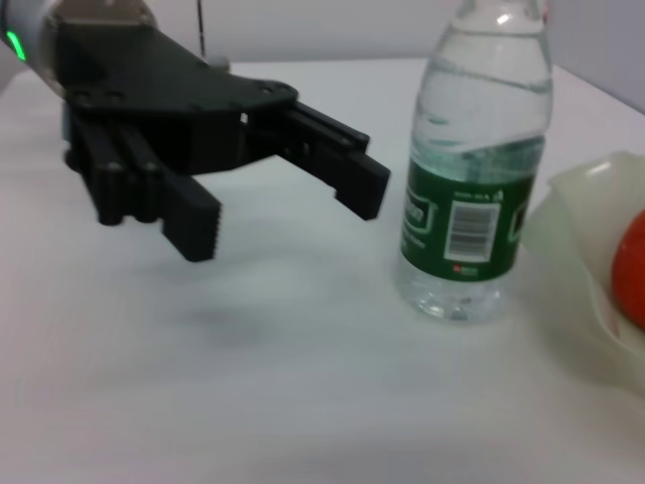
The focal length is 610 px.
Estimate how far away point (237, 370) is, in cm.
27.9
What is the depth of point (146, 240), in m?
0.370
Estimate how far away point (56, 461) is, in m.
0.236
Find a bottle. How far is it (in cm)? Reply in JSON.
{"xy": [475, 202], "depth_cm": 27.1}
